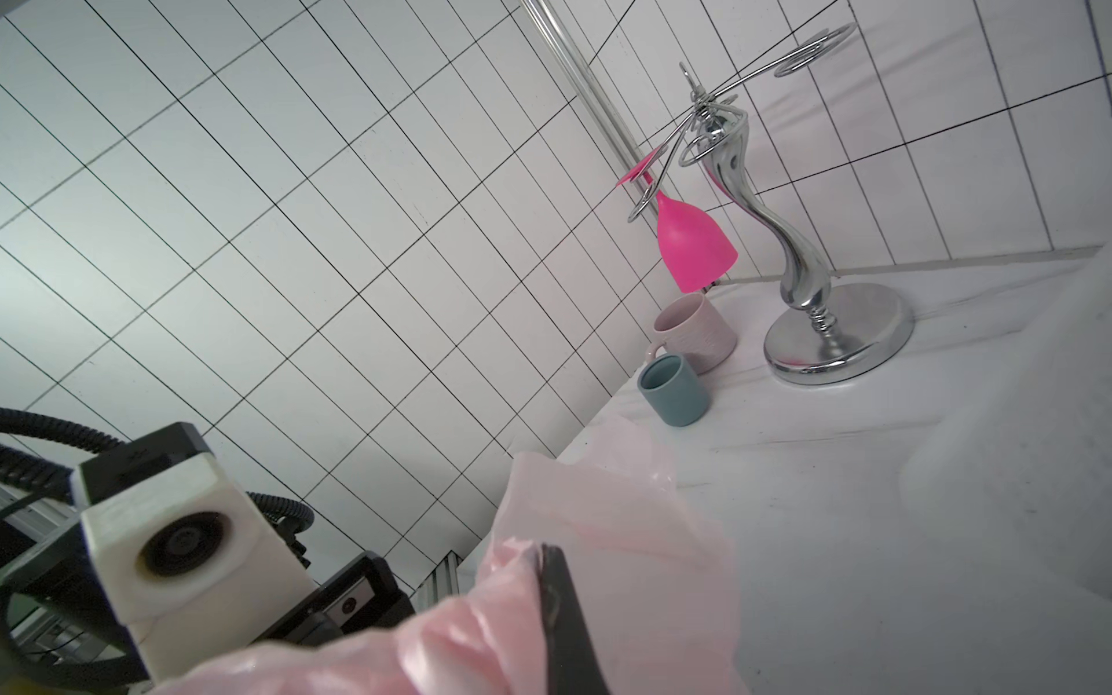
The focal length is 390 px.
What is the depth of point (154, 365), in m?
0.540
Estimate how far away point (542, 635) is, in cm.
6.6
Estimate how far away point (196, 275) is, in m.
0.549
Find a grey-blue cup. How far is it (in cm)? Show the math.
Pixel: (669, 384)
Endpoints: (652, 406), (696, 375)
Size in pixels = sqrt((696 - 652)**2 + (406 - 375)**2) = 54 px
True size ~ 7.1 cm
Distance from the camera = focal length * true size / size in pixels = 390 * 7.1 / 54 = 51.3 cm
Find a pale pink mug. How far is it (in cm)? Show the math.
Pixel: (692, 329)
Endpoints: (661, 311), (709, 369)
Size in pixels = sqrt((709 - 661)**2 + (369 - 311)**2) = 75 px
True size ~ 11.6 cm
Distance from the camera = focal length * true size / size in pixels = 390 * 11.6 / 75 = 60.3 cm
